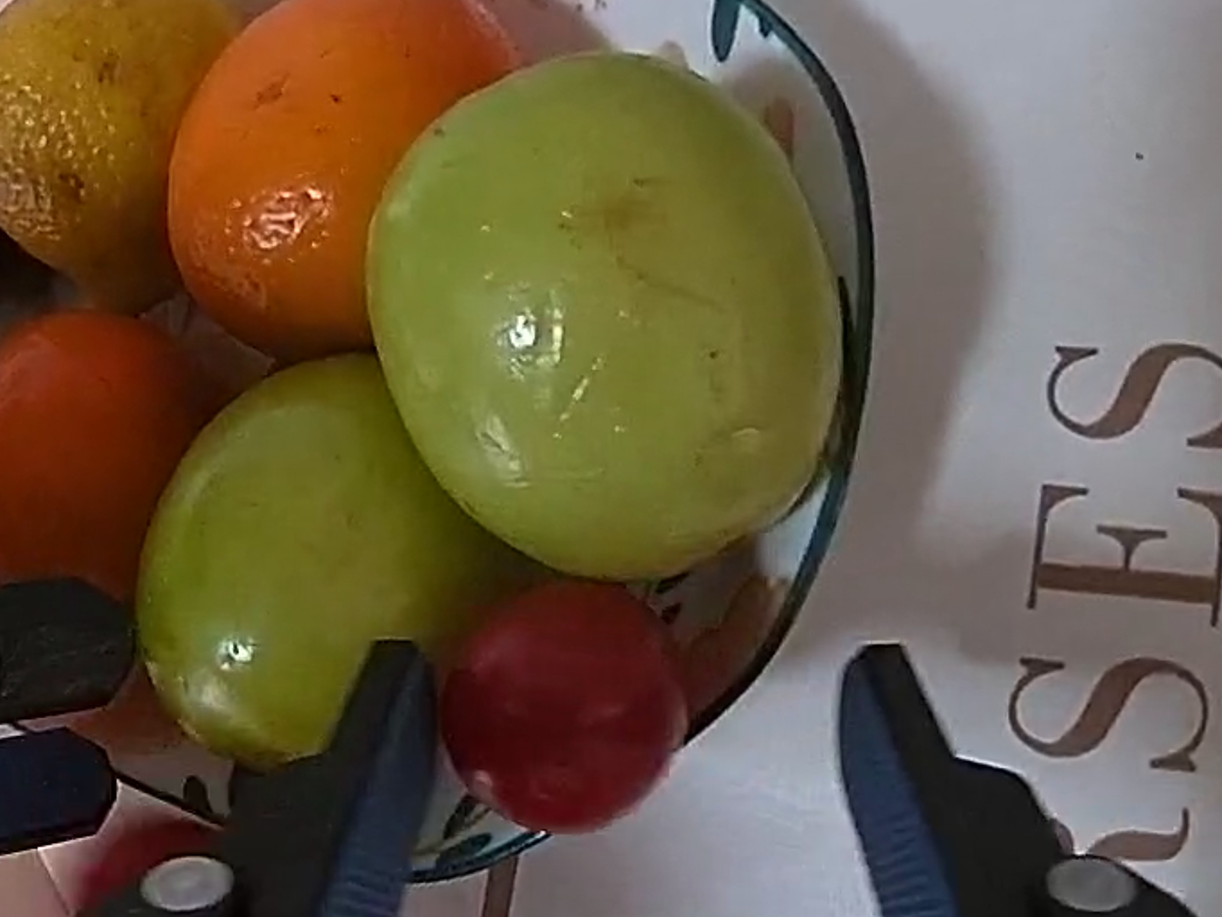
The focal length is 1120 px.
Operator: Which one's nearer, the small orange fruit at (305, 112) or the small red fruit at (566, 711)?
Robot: small red fruit
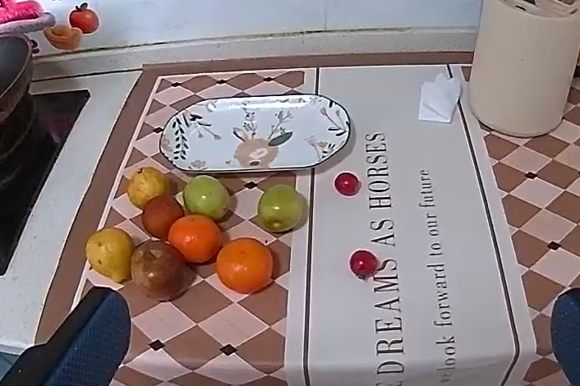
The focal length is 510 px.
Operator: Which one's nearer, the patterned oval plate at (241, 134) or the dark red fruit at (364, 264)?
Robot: dark red fruit
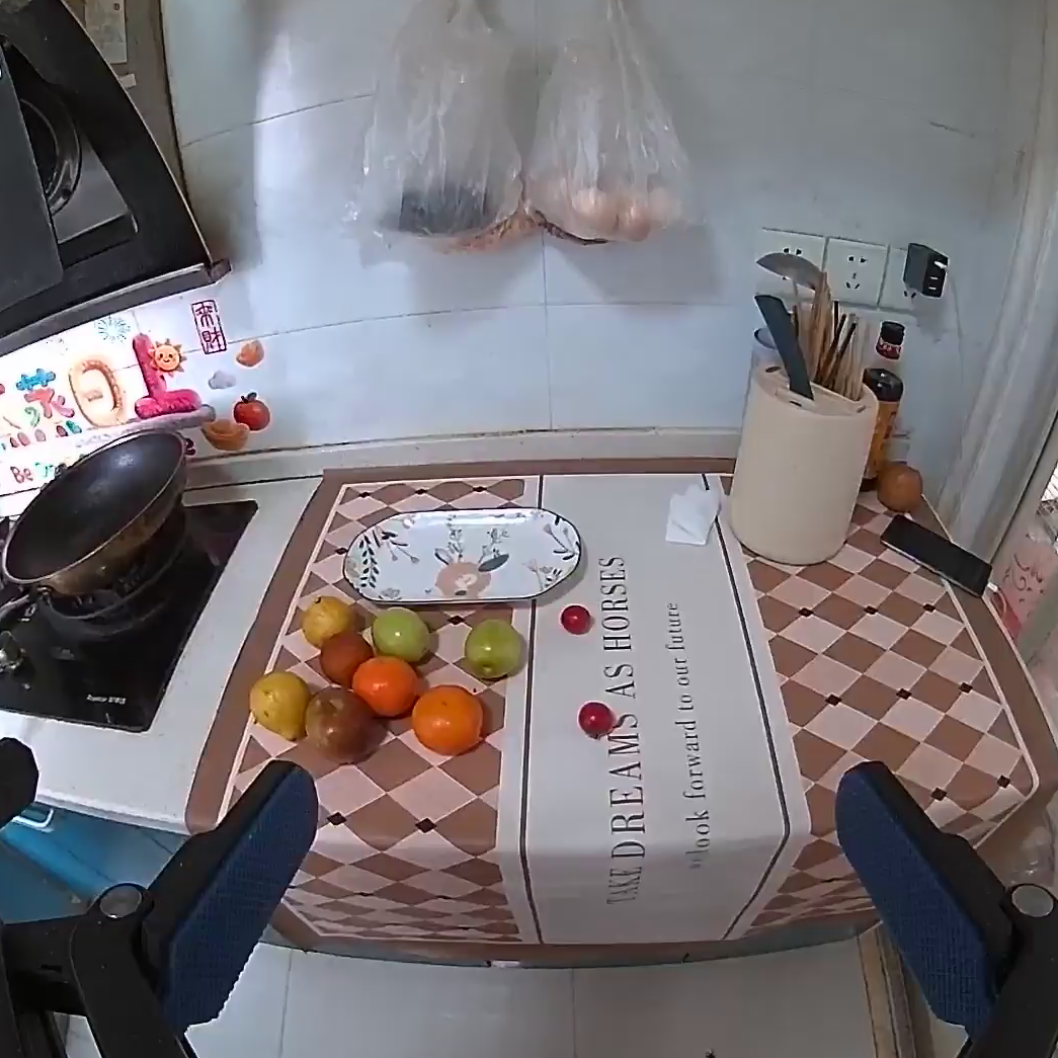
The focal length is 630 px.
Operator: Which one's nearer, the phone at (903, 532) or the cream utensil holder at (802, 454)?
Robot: cream utensil holder
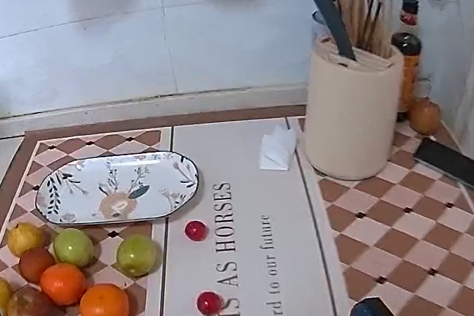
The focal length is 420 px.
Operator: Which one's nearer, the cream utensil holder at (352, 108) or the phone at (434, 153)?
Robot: cream utensil holder
